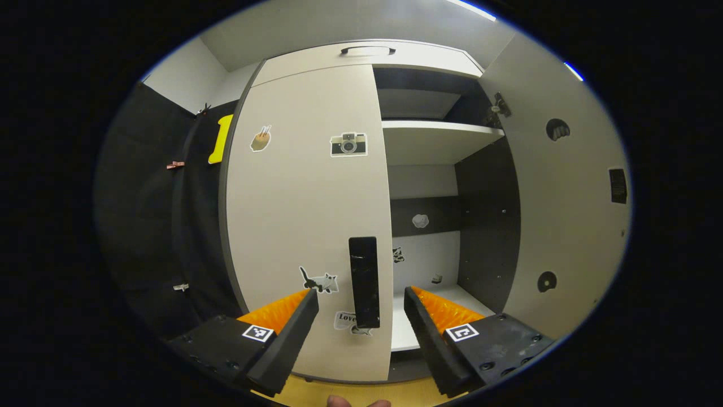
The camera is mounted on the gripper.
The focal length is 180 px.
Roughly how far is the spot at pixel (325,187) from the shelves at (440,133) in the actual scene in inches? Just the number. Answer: 9
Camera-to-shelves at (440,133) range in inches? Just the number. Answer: 11
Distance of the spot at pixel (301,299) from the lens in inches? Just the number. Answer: 5
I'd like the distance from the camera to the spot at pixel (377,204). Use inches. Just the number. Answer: 9
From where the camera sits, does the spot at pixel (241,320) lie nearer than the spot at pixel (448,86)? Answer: Yes.
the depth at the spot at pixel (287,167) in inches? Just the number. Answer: 9
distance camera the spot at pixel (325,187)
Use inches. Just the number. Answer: 9
